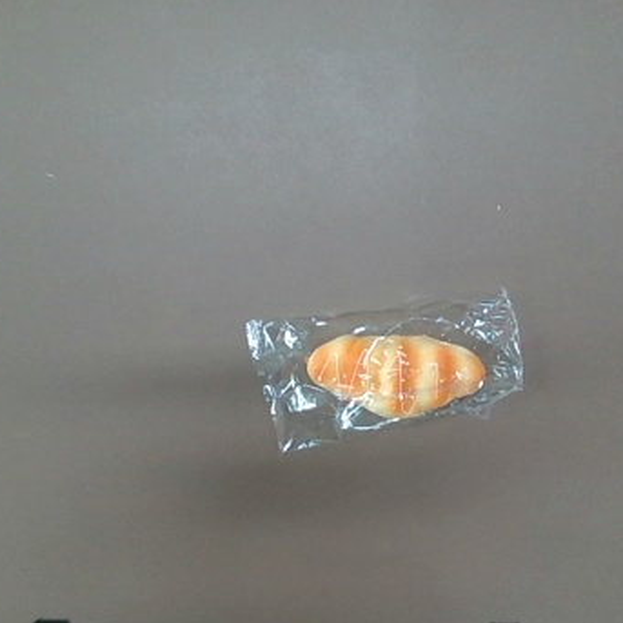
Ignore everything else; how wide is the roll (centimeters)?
It measures about 6.2 centimeters.
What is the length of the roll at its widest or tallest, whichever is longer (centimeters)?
That's around 13.3 centimeters.
